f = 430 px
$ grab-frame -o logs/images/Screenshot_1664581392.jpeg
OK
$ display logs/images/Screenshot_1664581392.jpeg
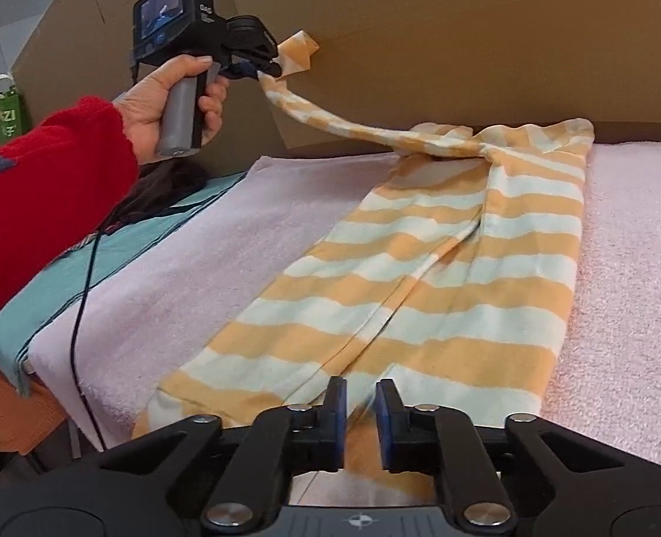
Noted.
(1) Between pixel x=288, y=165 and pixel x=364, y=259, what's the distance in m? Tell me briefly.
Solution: From pixel x=288, y=165 to pixel x=364, y=259 it is 0.363 m.
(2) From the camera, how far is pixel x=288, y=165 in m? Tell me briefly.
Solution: The distance from the camera to pixel x=288, y=165 is 0.601 m.
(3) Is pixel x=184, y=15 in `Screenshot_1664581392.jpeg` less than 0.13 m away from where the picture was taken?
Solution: no
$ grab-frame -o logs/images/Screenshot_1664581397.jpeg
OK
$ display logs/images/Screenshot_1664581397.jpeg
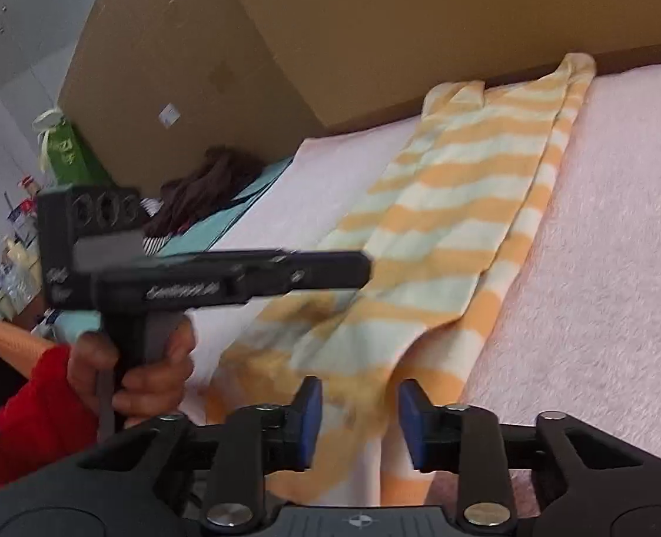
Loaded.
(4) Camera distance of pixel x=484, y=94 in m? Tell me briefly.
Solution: Along the camera's viewing axis, pixel x=484, y=94 is 0.438 m out.
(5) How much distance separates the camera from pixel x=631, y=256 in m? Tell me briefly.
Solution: The depth at pixel x=631, y=256 is 0.176 m.
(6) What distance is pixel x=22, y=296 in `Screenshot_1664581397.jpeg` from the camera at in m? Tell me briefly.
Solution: The depth of pixel x=22, y=296 in `Screenshot_1664581397.jpeg` is 1.240 m.
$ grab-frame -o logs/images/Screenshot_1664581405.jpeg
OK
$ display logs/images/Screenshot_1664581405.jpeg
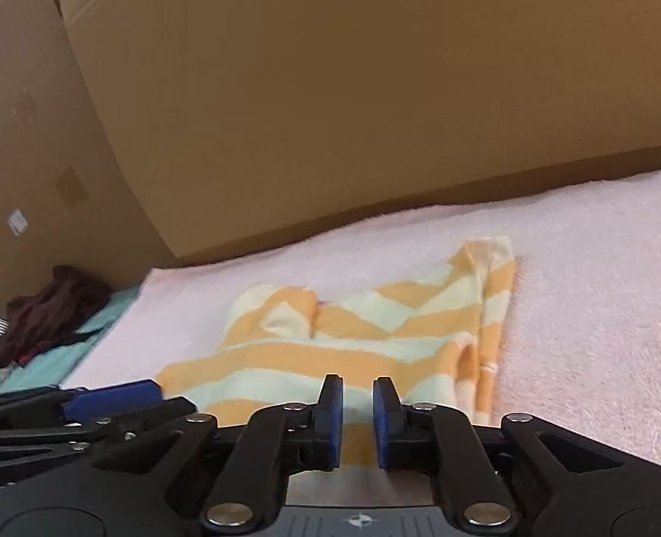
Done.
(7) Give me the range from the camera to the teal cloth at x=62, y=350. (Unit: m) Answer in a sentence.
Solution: The camera's distance to the teal cloth at x=62, y=350 comes out to 0.563 m.
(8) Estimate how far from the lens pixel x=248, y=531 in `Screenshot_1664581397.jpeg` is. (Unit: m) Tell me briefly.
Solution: Pixel x=248, y=531 in `Screenshot_1664581397.jpeg` sits 0.049 m from the camera.
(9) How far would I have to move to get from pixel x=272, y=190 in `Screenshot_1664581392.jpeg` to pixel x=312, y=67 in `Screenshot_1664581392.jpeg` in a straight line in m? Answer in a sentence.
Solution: The estimated distance from pixel x=312, y=67 in `Screenshot_1664581392.jpeg` to pixel x=272, y=190 in `Screenshot_1664581392.jpeg` is 0.166 m.
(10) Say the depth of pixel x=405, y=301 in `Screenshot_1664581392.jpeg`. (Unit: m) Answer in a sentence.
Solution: Along the camera's viewing axis, pixel x=405, y=301 in `Screenshot_1664581392.jpeg` is 0.232 m out.
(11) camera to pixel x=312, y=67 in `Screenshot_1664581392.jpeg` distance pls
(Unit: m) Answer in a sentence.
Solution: The distance from the camera to pixel x=312, y=67 in `Screenshot_1664581392.jpeg` is 0.510 m.
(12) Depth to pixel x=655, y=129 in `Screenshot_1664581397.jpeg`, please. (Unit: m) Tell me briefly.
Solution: Pixel x=655, y=129 in `Screenshot_1664581397.jpeg` is at a depth of 0.236 m.
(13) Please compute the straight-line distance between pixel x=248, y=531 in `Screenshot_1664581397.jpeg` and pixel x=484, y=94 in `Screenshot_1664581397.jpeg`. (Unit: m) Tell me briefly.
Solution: Straight-line distance, pixel x=248, y=531 in `Screenshot_1664581397.jpeg` to pixel x=484, y=94 in `Screenshot_1664581397.jpeg`: 0.486 m.
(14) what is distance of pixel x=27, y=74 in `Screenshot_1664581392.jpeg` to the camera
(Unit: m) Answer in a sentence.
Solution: Pixel x=27, y=74 in `Screenshot_1664581392.jpeg` has a depth from the camera of 0.898 m.
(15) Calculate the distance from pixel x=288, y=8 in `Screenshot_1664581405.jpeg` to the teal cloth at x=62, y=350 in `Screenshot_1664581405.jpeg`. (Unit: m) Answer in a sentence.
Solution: The 3D distance between pixel x=288, y=8 in `Screenshot_1664581405.jpeg` and the teal cloth at x=62, y=350 in `Screenshot_1664581405.jpeg` comes to 0.552 m.
